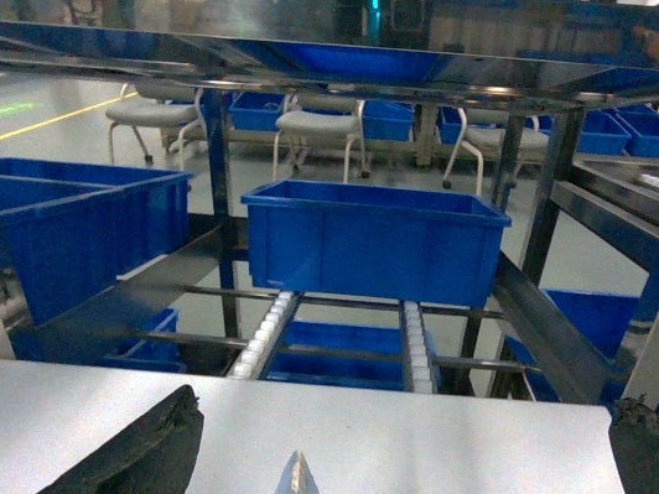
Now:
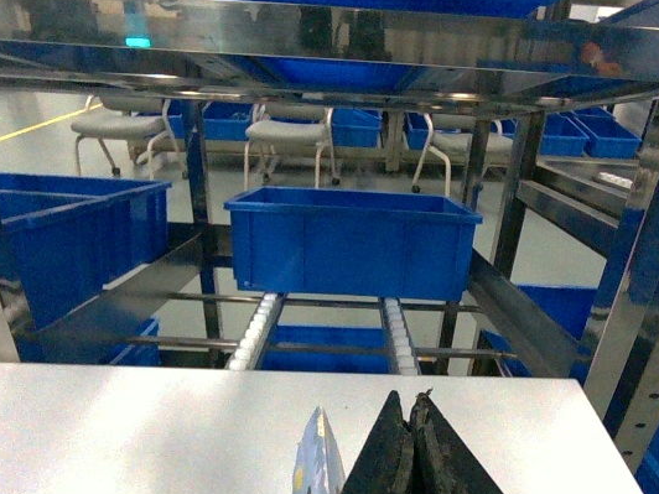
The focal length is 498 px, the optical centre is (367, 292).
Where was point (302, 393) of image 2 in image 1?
[303, 408]
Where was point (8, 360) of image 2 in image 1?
[3, 358]
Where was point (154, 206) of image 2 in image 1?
[174, 196]
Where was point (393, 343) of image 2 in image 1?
[409, 351]
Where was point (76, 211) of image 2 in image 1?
[88, 201]
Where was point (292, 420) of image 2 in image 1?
[290, 438]
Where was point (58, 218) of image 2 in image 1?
[68, 208]
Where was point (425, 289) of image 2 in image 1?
[447, 293]
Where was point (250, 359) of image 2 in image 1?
[257, 363]
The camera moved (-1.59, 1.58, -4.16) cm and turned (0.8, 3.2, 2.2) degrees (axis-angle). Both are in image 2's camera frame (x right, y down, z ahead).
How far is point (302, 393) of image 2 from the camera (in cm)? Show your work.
Match in image 1: (303, 408)
Lens distortion: small
Without the rotation = (303, 408) rotated by (-0.8, -3.2, -2.2) degrees = (279, 419)
Shift in y = 419 - 393 = 26 px
Pixels from centre = 419 - 292 = 127 px
Depth = (focal length × move down - pixels from centre × move ahead) / shift = (498 × 1.58 - 127 × (-4.16)) / 26 = (786.84 - (-528.32)) / 26 = 1315.16 / 26 = 50.6 cm
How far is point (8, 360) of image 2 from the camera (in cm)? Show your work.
Match in image 1: (3, 358)
Lens distortion: small
Without the rotation = (3, 358) rotated by (-0.8, -3.2, -2.2) degrees = (-39, 383)
Shift in x = -39 - 8 = -47 px
Pixels from centre = -39 - 367 = -406 px
Depth = (focal length × move right - pixels from centre × move ahead) / shift = (498 × (-1.59) - (-406) × (-4.16)) / (-47) = (-791.82 - 1688.96) / (-47) = -2480.78 / (-47) = 52.8 cm
